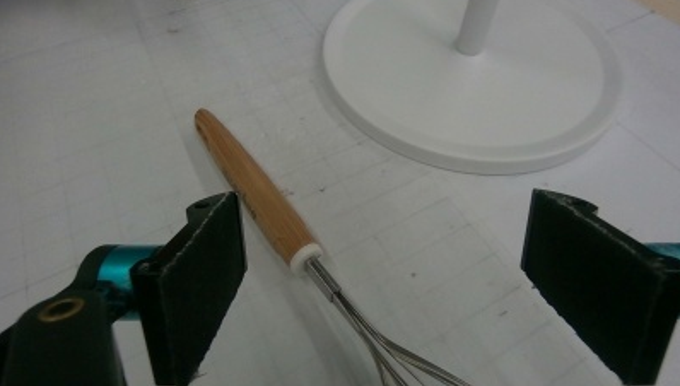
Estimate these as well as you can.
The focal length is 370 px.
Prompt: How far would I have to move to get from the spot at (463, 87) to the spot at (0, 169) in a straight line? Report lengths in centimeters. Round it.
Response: 29 centimetres

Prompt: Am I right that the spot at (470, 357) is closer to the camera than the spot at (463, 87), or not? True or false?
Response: True

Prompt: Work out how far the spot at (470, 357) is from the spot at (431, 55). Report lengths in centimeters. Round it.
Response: 20 centimetres

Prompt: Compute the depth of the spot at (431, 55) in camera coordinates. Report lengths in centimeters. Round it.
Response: 26 centimetres

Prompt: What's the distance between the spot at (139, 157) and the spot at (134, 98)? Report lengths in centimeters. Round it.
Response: 6 centimetres

